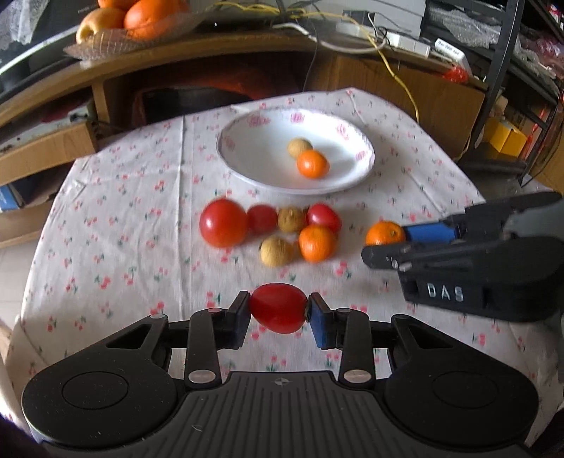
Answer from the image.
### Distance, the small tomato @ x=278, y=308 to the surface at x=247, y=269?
8.8 cm.

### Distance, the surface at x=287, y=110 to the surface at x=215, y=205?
21.3 cm.

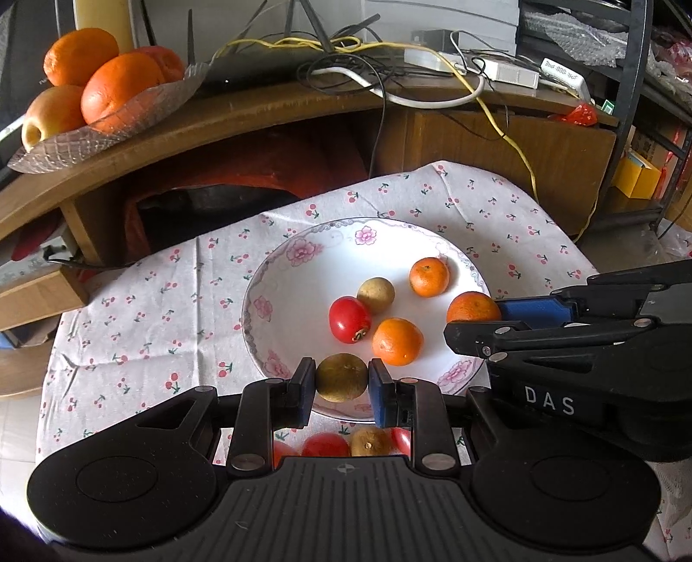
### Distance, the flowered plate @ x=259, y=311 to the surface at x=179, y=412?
15.7 cm.

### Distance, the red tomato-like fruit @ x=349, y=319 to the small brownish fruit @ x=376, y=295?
3.0 cm.

